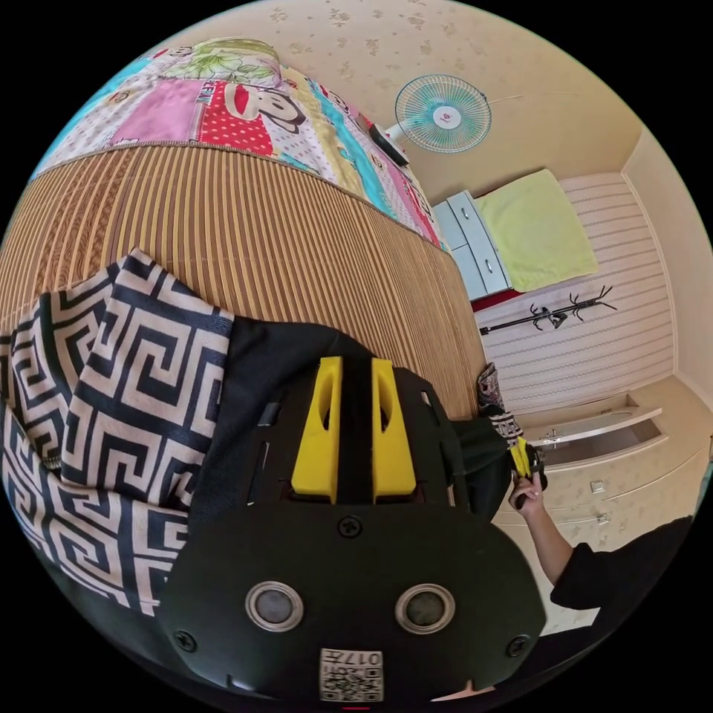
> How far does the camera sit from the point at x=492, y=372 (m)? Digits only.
0.758
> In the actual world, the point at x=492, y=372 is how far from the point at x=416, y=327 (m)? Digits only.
0.581
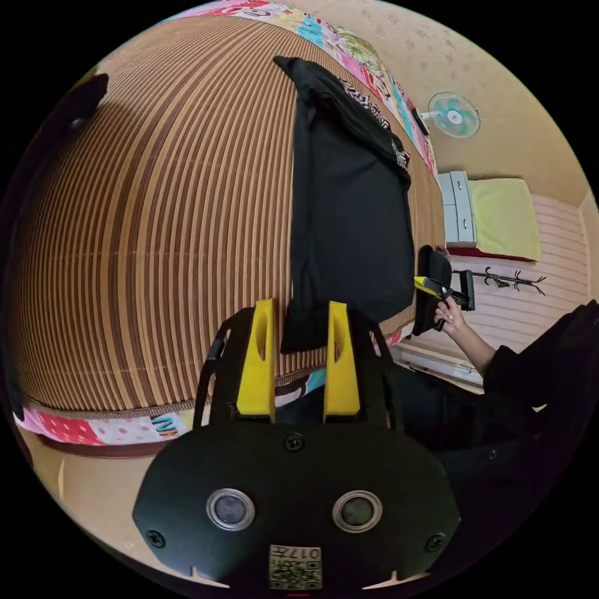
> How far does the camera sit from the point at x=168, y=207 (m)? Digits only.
0.130
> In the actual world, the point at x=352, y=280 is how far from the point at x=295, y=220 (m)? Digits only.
0.165
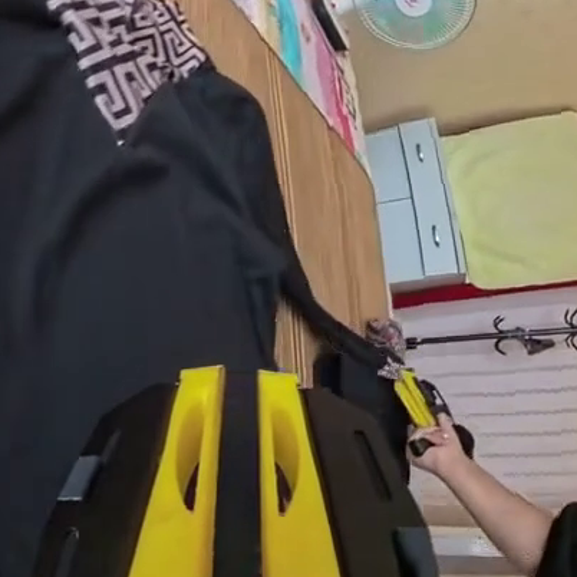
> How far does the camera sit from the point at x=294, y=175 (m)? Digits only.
0.777
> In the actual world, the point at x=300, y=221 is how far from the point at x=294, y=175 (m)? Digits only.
0.095
